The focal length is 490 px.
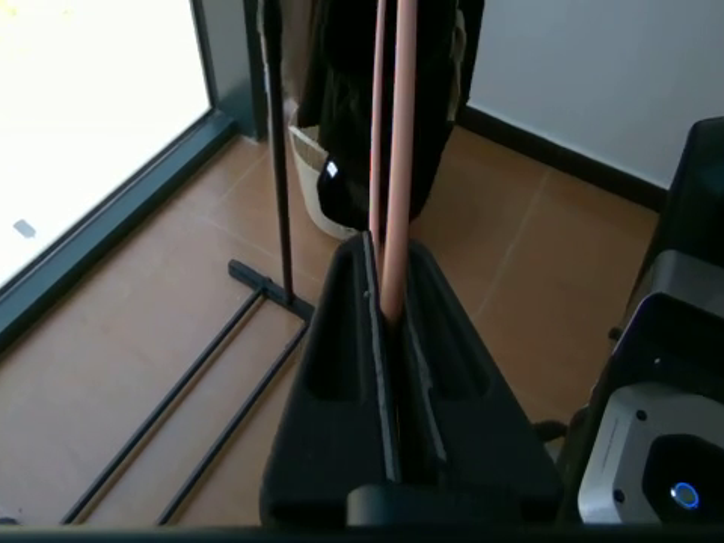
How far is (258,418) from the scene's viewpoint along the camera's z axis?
1.159m

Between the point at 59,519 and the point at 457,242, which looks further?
the point at 457,242

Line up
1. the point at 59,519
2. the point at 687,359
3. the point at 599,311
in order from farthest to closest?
the point at 599,311
the point at 59,519
the point at 687,359

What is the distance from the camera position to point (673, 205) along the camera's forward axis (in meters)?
0.464

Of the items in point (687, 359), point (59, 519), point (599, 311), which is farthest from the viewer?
point (599, 311)

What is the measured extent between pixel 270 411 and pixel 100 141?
0.892 metres

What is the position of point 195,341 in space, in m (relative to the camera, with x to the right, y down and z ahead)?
(-0.430, 0.180, 1.255)

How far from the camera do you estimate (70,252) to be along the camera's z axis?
52.28 inches

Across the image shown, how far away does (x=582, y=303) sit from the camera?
139.0 cm

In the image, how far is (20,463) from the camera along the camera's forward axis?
3.491 ft

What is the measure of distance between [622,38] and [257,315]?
118.8 centimetres

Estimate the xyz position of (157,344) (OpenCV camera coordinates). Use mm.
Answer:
(-524, 187, 1243)

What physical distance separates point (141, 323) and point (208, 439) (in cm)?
37.2

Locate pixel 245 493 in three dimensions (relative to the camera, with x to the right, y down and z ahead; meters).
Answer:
(-0.256, 0.487, 1.065)

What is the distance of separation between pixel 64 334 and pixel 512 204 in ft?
4.419

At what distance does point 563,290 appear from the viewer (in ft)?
4.630

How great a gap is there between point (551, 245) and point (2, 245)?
60.12 inches

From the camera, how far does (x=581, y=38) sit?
1.327 metres

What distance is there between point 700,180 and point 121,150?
1.439 metres

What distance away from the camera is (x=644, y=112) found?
1.392 metres

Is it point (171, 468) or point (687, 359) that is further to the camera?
point (171, 468)

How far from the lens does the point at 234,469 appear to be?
1091 mm
